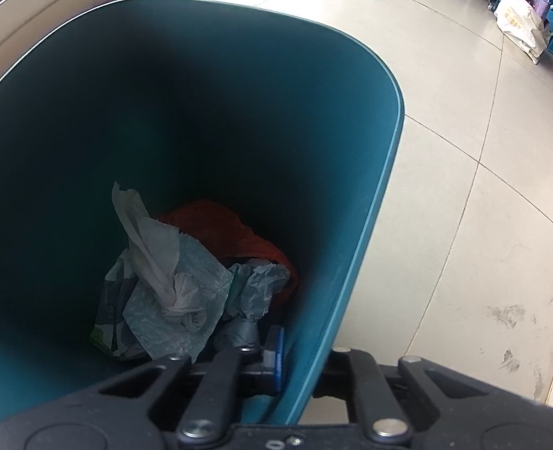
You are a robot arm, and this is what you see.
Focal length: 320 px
Let me know whether point (106, 296) is farther from the camera than 46 cm. Write 1 for yes and 0 for no. 0
Which is nearer to the camera, would you say: point (252, 42) or point (521, 203)? Reply in plain English. Point (252, 42) is closer to the camera.
Point (233, 163) or the teal bin located at (215, 71), which one's closer? Reply in plain English. The teal bin located at (215, 71) is nearer the lens.
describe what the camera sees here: A teal bin with some crumpled plastic bags and a reddish item at the bottom stands on a light tiled floor, with dark gripper parts along the lower edge.
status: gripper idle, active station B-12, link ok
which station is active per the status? The active station is B-12.
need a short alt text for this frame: Looking down into a bin holding a few crumpled bags.
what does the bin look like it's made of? Smooth plastic
